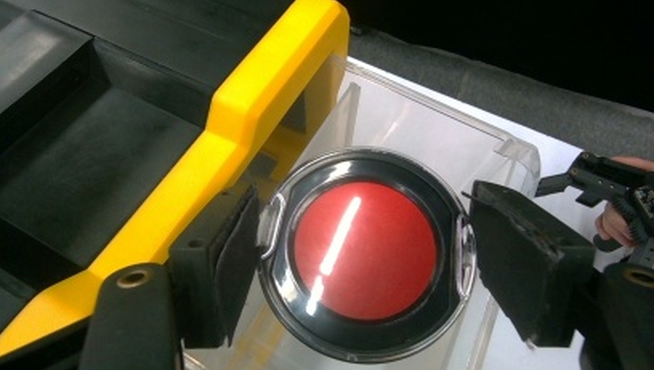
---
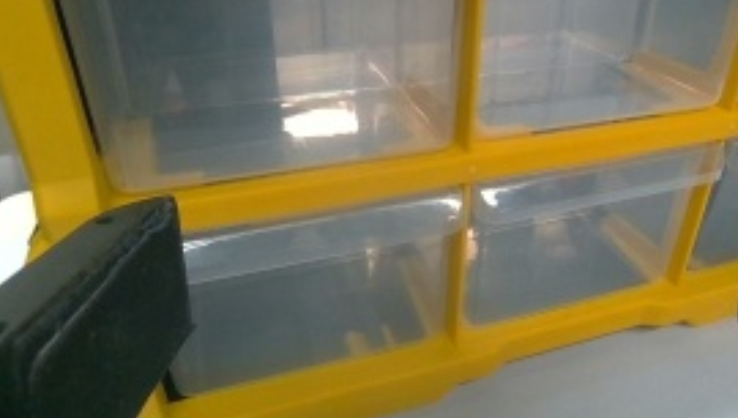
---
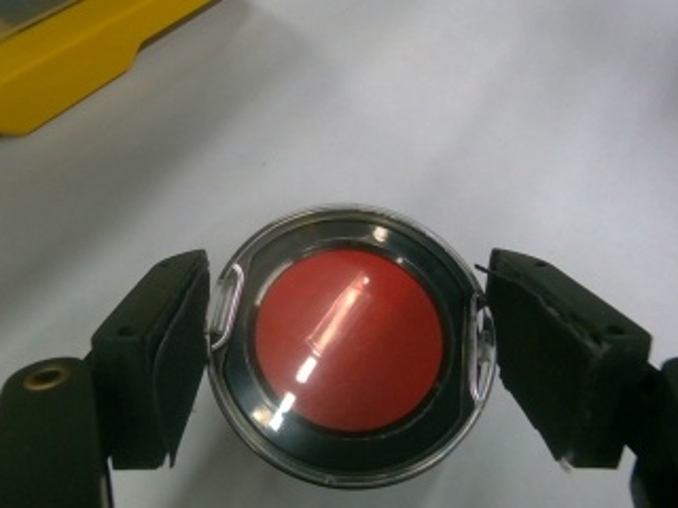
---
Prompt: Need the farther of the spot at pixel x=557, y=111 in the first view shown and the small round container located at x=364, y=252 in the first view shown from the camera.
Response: the spot at pixel x=557, y=111 in the first view shown

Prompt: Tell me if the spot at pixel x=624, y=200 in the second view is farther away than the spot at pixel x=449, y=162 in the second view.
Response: yes

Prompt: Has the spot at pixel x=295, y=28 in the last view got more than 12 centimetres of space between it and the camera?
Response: yes

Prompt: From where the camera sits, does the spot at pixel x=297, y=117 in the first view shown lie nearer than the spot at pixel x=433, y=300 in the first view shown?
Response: no

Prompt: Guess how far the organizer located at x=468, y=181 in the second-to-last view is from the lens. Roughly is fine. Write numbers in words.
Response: twenty-two centimetres

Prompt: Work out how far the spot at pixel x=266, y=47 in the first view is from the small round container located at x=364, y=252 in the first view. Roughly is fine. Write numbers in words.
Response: eight centimetres

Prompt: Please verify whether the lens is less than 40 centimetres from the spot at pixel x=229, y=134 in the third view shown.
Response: yes

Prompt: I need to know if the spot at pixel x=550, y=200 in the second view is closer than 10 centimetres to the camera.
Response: no

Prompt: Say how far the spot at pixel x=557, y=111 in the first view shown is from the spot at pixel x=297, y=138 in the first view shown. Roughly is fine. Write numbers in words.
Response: one hundred sixty-one centimetres

